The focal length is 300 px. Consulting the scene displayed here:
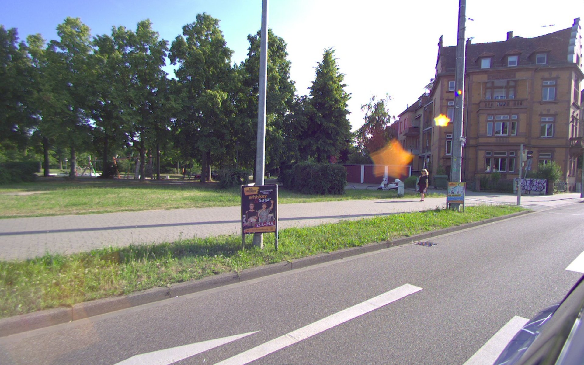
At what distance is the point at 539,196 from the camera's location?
22.9 meters

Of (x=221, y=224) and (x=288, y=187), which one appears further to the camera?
(x=288, y=187)

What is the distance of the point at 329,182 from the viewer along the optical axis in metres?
18.3

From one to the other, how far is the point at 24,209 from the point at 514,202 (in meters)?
22.9

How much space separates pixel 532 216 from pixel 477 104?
82.8 ft

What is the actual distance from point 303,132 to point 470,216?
705 inches

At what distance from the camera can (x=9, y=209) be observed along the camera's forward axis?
8552 mm

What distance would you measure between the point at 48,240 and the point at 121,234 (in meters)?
1.17

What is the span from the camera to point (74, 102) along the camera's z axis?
21.6m

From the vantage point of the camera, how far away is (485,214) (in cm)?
1169

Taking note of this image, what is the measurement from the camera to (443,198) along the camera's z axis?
1814 cm

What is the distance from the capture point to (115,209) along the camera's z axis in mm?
9177

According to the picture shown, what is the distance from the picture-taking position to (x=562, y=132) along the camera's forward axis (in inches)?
1233

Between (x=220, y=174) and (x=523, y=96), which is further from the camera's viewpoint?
(x=523, y=96)

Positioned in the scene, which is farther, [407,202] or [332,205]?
[407,202]

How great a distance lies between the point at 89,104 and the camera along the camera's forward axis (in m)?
24.0

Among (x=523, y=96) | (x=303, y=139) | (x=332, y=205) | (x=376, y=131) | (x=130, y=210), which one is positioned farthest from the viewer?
(x=376, y=131)

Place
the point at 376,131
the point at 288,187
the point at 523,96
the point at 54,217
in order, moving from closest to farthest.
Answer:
the point at 54,217, the point at 288,187, the point at 523,96, the point at 376,131

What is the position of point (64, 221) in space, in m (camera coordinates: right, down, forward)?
(-5.21, 0.96, 7.06)

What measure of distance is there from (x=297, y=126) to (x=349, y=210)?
14.3 meters

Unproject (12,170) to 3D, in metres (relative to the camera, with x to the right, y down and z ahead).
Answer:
(-17.17, -0.50, 18.82)

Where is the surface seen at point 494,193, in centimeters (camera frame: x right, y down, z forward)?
(1620, 112, 2376)

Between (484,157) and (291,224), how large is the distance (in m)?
32.8
